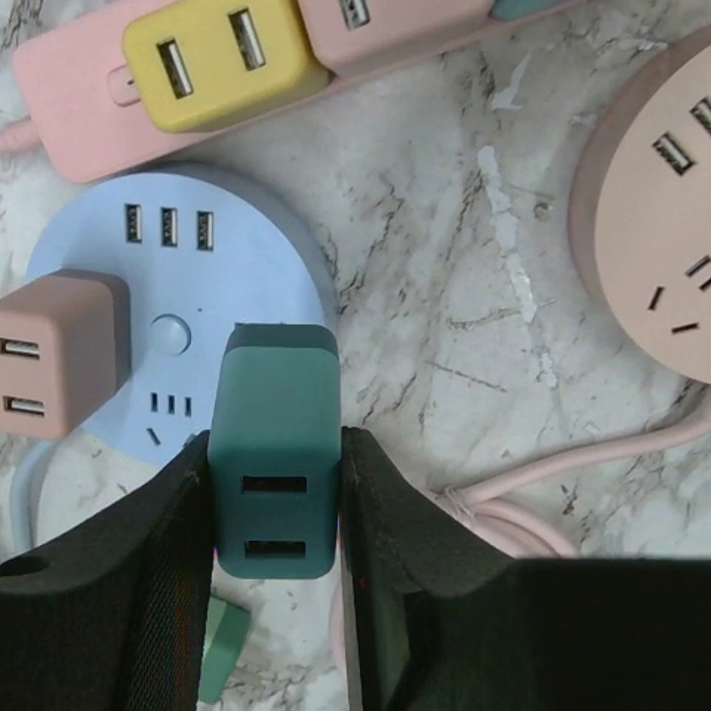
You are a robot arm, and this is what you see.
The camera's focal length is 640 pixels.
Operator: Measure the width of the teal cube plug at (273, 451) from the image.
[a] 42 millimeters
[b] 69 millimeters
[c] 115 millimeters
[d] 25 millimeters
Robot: [d] 25 millimeters
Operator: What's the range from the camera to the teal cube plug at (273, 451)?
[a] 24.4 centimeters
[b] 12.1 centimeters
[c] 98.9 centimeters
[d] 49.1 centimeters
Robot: [b] 12.1 centimeters
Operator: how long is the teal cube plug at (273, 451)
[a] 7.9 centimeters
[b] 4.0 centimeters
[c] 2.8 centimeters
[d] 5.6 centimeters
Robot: [d] 5.6 centimeters
